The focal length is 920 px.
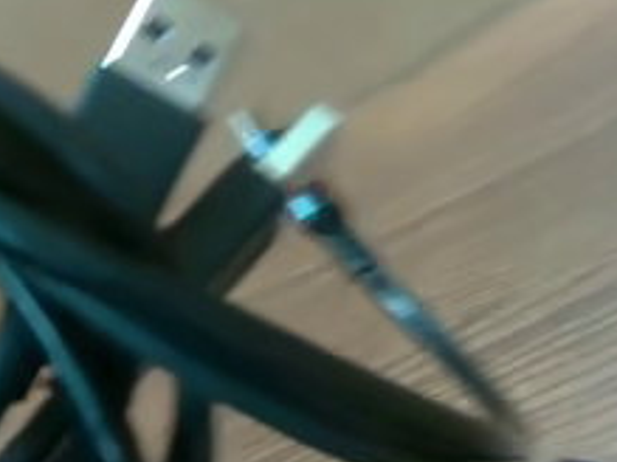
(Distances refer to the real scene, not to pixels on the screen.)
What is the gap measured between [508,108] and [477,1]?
0.350ft

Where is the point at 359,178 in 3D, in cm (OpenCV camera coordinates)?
(3.7, -3.9, 69.2)

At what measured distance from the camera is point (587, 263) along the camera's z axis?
51.0cm

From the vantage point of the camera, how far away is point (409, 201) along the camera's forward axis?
0.64 m

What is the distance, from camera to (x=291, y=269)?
26.89 inches

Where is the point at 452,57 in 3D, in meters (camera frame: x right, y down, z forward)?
(0.107, -0.130, 0.698)

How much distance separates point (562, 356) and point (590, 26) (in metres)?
0.24

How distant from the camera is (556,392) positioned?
477 millimetres

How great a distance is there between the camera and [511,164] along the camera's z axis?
1.944 ft

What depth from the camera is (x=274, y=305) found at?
672 millimetres

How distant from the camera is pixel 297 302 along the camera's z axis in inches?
25.75

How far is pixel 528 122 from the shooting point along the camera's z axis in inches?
23.74

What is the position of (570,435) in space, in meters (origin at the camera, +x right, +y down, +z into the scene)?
(0.127, 0.100, 0.459)

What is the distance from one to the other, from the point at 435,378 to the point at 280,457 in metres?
0.12

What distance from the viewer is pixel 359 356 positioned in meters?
0.59

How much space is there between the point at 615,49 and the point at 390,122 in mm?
177

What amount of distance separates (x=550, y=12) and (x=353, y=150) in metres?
0.17
